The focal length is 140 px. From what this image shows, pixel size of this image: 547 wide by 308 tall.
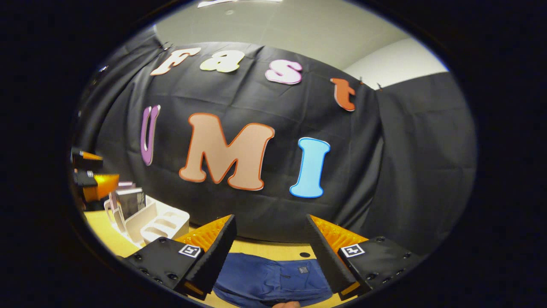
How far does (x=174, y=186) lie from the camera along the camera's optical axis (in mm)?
498

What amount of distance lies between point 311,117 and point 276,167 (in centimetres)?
34.3

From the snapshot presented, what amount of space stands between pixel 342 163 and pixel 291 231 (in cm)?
49.2

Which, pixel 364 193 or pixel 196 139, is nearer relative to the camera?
pixel 196 139

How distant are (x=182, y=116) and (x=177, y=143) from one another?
15.2cm

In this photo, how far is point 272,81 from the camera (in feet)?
2.039

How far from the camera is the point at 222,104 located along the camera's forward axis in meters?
0.563

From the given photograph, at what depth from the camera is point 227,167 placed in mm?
544

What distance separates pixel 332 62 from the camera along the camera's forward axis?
2.126 meters

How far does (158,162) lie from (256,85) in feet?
2.166

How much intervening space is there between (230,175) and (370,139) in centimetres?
85.2

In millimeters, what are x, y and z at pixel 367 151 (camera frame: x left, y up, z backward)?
(-586, 46, -704)

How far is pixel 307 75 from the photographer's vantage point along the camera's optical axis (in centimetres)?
67.4

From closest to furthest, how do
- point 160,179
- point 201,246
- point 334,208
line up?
point 201,246 → point 160,179 → point 334,208

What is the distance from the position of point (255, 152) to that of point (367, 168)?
27.27 inches

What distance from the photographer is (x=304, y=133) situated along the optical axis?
64.9 cm

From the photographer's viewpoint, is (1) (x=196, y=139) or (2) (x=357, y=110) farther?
(2) (x=357, y=110)

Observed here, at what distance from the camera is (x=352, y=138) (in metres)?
0.720

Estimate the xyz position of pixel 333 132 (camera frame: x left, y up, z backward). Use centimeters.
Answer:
(-32.5, 15.7, -68.5)

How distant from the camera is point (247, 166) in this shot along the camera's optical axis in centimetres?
56.3

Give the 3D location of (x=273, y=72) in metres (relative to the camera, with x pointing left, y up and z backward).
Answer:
(0.000, 0.534, -0.623)

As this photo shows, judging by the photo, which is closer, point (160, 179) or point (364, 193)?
point (160, 179)

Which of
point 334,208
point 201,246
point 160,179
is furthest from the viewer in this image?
point 334,208
